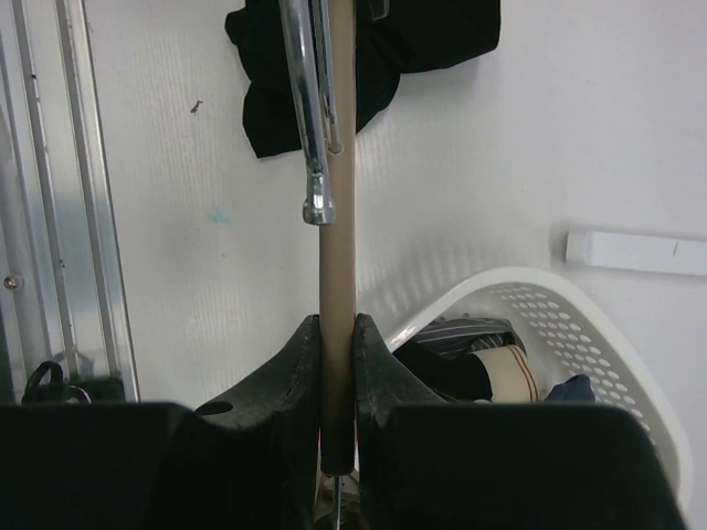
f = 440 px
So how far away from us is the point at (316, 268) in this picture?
34.9 centimetres
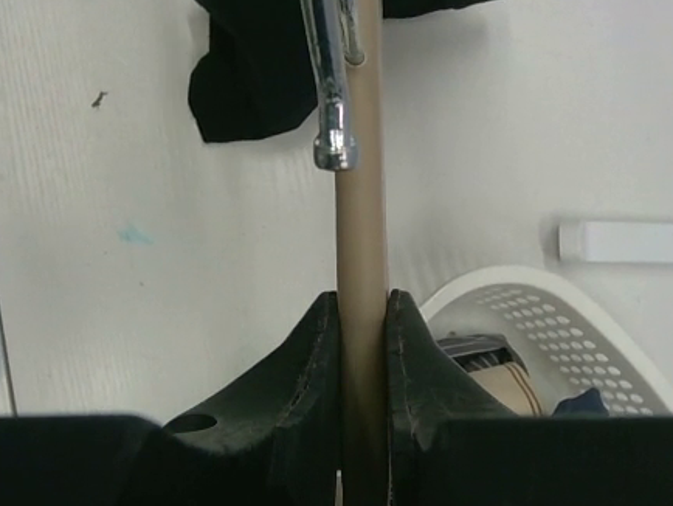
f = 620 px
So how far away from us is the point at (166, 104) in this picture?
39.0 centimetres
